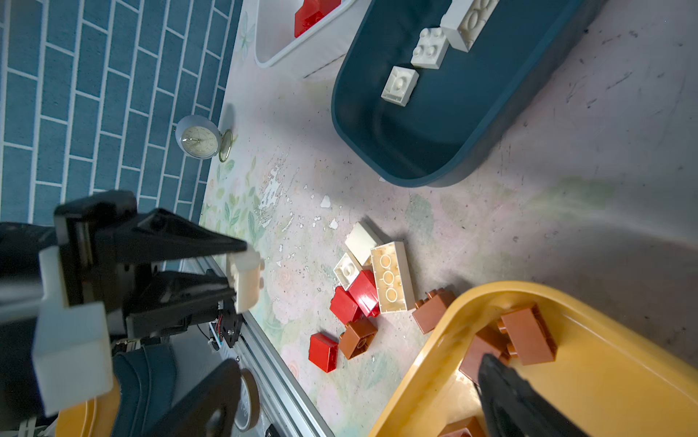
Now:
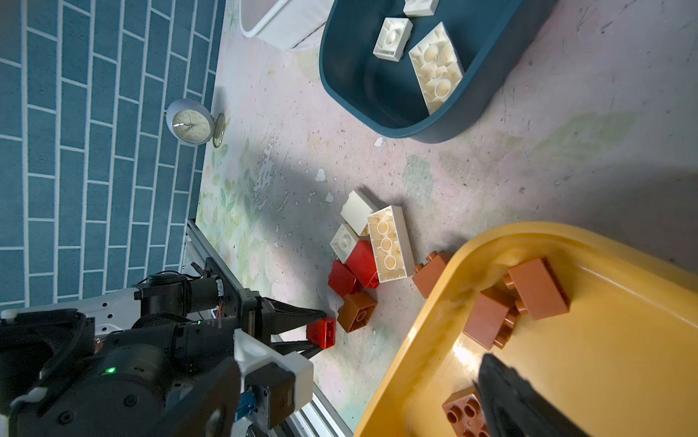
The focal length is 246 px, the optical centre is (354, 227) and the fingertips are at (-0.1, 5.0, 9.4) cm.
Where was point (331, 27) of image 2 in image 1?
[343, 76]
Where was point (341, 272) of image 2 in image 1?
[343, 298]
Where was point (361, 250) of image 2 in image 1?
[364, 279]
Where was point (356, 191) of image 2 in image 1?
[360, 223]
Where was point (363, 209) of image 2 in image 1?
[367, 241]
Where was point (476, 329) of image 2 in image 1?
[470, 367]
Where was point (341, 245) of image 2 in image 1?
[344, 272]
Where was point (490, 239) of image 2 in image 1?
[487, 292]
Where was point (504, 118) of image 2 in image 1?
[501, 171]
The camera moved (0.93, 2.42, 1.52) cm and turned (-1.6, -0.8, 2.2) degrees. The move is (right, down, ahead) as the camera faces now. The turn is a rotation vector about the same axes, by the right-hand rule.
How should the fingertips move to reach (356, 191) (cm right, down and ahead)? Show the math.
Match in image 1: (360, 223)
Lens distortion: small, but non-square pixels can throw off triangulation
Depth ≈ 27.7 cm
Right of the camera ≈ 0.2 cm
Down from the camera ≈ -3.8 cm
Offset = (right, down, depth) - fingertips = (0.2, -3.8, 27.7) - (-0.1, 5.0, 9.4) = (0.3, -8.8, 18.3) cm
Is that point where the fingertips would close? no
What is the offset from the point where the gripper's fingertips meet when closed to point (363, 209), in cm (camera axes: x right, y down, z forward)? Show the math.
Match in image 1: (367, 241)
Lens distortion: small, but non-square pixels can throw off triangulation
Depth ≈ 26.5 cm
Right of the camera ≈ 0.9 cm
Down from the camera ≈ -1.8 cm
Offset = (right, down, depth) - fingertips = (0.9, -1.8, 26.5) - (-0.1, 5.0, 9.4) = (1.0, -6.8, 17.1) cm
Is that point where the fingertips would close? no
